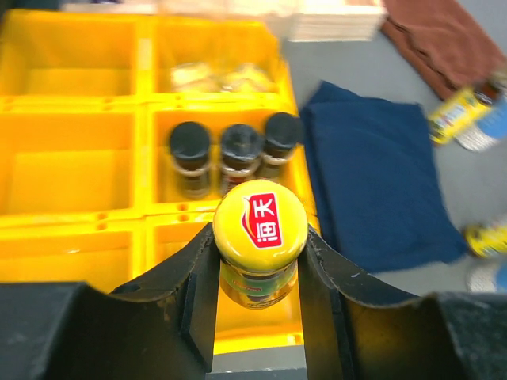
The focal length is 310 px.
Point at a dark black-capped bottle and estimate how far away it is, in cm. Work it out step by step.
Location: (188, 138)
Edge pixels: (172, 159), (209, 159)
Size in pixels = 209 − 172 = 37 px
True size ≈ 3.3 cm
Depth = focal length × true size ÷ size in pixels = 310 × 3.3 ÷ 37 = 27.6 cm
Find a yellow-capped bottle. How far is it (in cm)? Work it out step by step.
Location: (259, 221)
Edge pixels: (219, 249), (306, 237)
Size in pixels = √((306 − 219)² + (249 − 237)²) = 88 px
True size ≈ 3.0 cm
Depth = focal length × true size ÷ size in pixels = 310 × 3.0 ÷ 88 = 10.6 cm
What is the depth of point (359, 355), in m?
0.06
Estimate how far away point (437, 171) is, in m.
0.41
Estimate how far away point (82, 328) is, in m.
0.04
